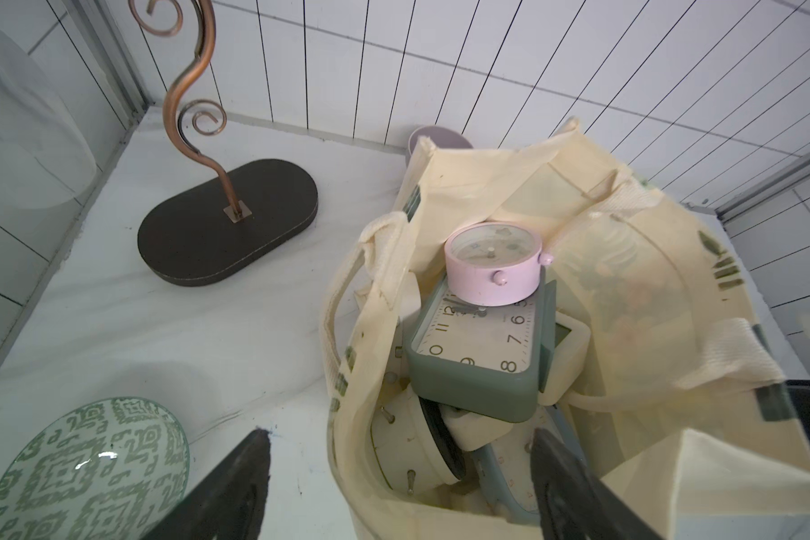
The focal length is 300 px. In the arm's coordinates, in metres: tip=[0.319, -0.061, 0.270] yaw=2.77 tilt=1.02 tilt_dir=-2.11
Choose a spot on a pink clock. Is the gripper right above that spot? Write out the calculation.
Pink clock: at (493, 255)
Spot straight below the gripper: (331, 456)
Gap right in the picture ≈ 0.106 m
Gap up in the picture ≈ 0.131 m
Picture right, in the arm's axes = (cos(yaw), sin(yaw)) = (cos(2.77), sin(2.77)) = (-0.932, 0.363)
Picture up, in the arm's axes = (-sin(yaw), cos(yaw)) = (-0.363, -0.932)
Move = gap right * picture right + gap up * picture up = 0.106 * (-0.932, 0.363) + 0.131 * (-0.363, -0.932) = (-0.146, -0.084) m
New position = tip + move = (0.319, -0.061) + (-0.146, -0.084) = (0.173, -0.145) m
Distance to move = sqrt((-0.146)^2 + (-0.084)^2) = 0.168 m
Lined up (within 0.02 m)? 0.168 >= 0.02, so no
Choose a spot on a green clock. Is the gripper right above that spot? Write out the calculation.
Green clock: at (478, 351)
Spot straight below the gripper: (331, 456)
Gap right in the picture ≈ 0.087 m
Gap up in the picture ≈ 0.060 m
Picture right, in the arm's axes = (cos(yaw), sin(yaw)) = (cos(2.77), sin(2.77)) = (-0.932, 0.363)
Picture up, in the arm's axes = (-sin(yaw), cos(yaw)) = (-0.363, -0.932)
Move = gap right * picture right + gap up * picture up = 0.087 * (-0.932, 0.363) + 0.060 * (-0.363, -0.932) = (-0.103, -0.024) m
New position = tip + move = (0.319, -0.061) + (-0.103, -0.024) = (0.216, -0.085) m
Distance to move = sqrt((-0.103)^2 + (-0.024)^2) = 0.106 m
Lined up (within 0.02 m)? 0.106 >= 0.02, so no
